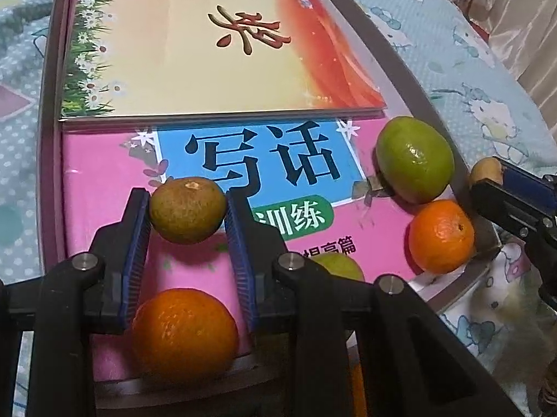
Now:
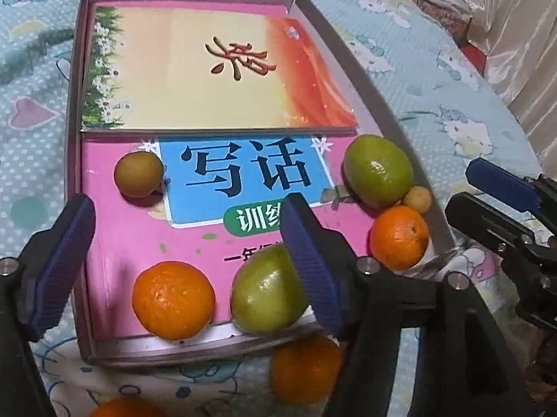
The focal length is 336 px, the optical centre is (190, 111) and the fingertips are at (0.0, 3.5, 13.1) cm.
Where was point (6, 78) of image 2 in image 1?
out of view
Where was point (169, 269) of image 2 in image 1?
[178, 301]
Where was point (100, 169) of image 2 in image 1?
[85, 167]
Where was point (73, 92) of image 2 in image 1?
[51, 73]
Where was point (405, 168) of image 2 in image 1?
[446, 154]
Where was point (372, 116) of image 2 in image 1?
[400, 95]
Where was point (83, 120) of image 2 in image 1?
[63, 107]
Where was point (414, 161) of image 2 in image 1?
[453, 146]
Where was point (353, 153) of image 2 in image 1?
[388, 139]
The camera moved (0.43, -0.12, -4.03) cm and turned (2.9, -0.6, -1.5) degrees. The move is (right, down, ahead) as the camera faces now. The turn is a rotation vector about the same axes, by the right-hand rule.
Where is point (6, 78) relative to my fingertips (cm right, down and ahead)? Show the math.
Match in image 1: out of view, so can't triangulate
Depth: about 21.3 cm
Right of the camera: about -13.1 cm
Down from the camera: about -2.3 cm
From the fingertips = (right, down, depth) - fingertips = (-13.1, -2.3, 21.3) - (0.0, 3.5, 13.1) = (-13.1, -5.8, 8.2) cm
Would the fingertips close on that exact spot? no
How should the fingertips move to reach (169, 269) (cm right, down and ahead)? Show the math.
Match in image 1: (178, 301)
Lens distortion: too large to triangulate
Depth: about 13.6 cm
Right of the camera: about -0.9 cm
Down from the camera: about 6.9 cm
From the fingertips = (right, down, depth) - fingertips = (-0.9, 6.9, 13.6) - (0.0, 3.5, 13.1) = (-0.9, 3.4, 0.5) cm
Would the fingertips close on that exact spot? no
